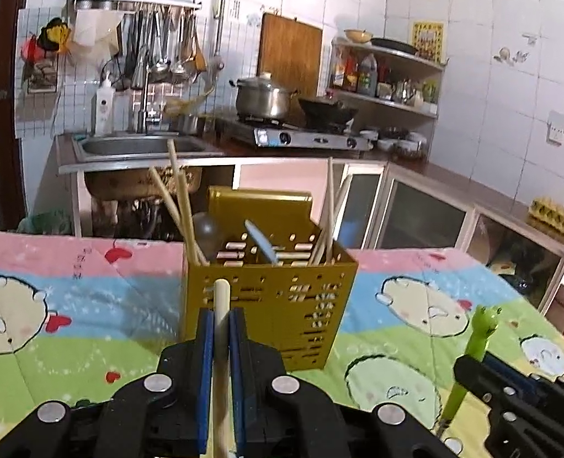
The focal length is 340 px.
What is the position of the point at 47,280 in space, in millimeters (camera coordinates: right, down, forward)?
(-297, 67, 359)

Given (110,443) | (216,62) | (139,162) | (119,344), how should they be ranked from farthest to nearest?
(216,62), (139,162), (119,344), (110,443)

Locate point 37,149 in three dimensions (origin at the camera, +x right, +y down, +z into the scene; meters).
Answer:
(-1.043, -0.358, 1.178)

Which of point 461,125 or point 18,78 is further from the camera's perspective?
point 461,125

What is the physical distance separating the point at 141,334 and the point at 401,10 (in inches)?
101.29

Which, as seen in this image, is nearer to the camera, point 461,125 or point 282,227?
point 282,227

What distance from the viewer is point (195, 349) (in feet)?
0.300

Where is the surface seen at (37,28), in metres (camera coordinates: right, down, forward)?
(-0.958, -0.856, 0.957)

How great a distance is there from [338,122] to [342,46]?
0.693 meters

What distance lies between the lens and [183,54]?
136.3cm

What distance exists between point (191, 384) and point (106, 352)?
27.1cm

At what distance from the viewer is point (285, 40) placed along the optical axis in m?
1.689

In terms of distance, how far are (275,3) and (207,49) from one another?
20.51 inches

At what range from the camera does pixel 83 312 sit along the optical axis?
0.327 meters

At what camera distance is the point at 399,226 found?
1.732 m

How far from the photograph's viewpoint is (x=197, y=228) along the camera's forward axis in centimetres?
30.9

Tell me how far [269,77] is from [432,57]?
1.284 metres

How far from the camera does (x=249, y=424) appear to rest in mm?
68

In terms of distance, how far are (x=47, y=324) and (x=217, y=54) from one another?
4.970 feet

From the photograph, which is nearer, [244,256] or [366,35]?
[244,256]

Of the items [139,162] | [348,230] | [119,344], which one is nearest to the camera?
[119,344]

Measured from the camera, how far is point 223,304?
4.72 inches

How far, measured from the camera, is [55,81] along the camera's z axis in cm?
98.1
